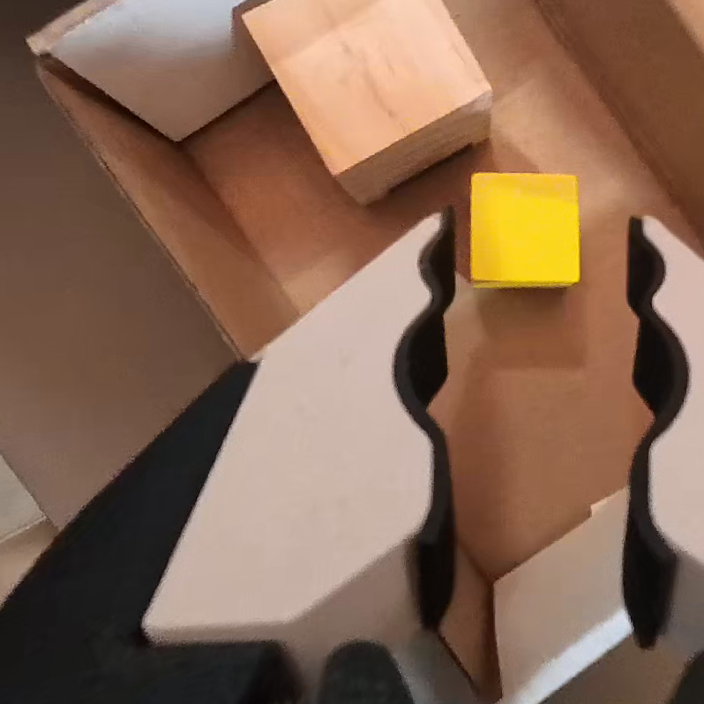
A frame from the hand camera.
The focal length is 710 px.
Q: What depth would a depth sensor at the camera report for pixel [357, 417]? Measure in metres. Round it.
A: It's 0.09 metres away.
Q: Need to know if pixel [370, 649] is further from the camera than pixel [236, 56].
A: No.
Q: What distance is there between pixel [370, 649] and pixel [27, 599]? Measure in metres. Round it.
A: They're about 0.03 metres apart.
